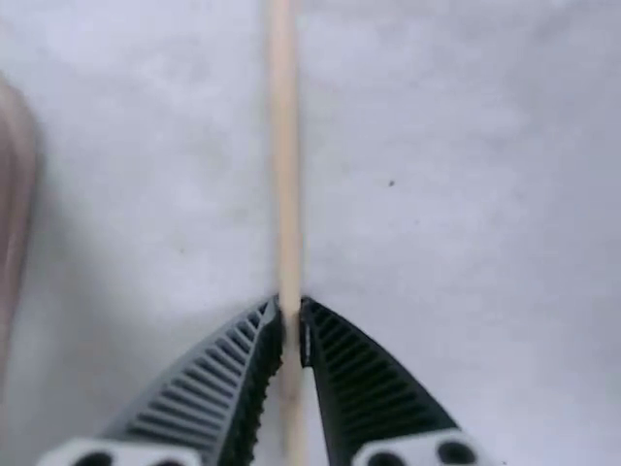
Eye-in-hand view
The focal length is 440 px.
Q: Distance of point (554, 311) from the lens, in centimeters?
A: It's about 13.1 centimeters away.
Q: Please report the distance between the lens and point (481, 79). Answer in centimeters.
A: Depth: 10.4 centimeters.
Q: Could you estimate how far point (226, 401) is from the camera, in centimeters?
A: 9.2 centimeters or so.
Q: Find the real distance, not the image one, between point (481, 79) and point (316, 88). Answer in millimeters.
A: Roughly 39 millimeters.
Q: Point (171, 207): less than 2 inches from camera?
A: no
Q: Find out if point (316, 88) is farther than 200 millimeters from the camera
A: no
